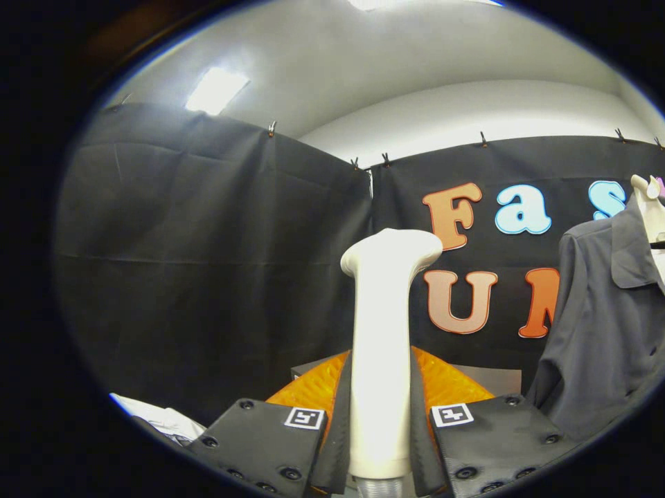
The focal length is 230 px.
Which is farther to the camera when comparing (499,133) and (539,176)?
(499,133)

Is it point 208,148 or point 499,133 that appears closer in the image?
point 208,148

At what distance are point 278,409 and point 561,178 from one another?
1.139m

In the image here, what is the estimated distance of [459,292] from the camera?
2.667 feet

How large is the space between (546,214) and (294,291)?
1043mm

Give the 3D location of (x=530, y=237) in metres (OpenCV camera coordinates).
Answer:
(0.741, -0.062, 0.618)

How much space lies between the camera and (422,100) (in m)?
1.543

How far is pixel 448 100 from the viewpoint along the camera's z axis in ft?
4.441

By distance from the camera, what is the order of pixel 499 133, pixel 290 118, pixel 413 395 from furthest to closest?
pixel 290 118, pixel 499 133, pixel 413 395

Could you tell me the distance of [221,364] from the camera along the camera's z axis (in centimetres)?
57.1

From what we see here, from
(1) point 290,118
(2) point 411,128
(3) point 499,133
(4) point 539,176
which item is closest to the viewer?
(4) point 539,176

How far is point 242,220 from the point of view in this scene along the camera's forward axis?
0.708m

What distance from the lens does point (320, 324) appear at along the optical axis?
0.864 metres

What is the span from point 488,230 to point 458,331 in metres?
0.510

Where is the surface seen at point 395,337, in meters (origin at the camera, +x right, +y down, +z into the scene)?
(0.033, 0.057, 0.114)

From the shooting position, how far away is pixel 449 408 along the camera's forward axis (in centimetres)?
5.4

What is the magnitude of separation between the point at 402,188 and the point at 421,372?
1.189 metres

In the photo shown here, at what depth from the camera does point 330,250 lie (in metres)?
0.961

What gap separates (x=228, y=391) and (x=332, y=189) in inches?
41.02

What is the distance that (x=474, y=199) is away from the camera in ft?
2.732

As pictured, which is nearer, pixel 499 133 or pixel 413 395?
pixel 413 395

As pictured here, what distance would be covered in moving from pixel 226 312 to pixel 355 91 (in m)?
2.424

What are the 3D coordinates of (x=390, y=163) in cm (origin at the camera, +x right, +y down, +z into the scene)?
(32.5, -59.9, 125.1)
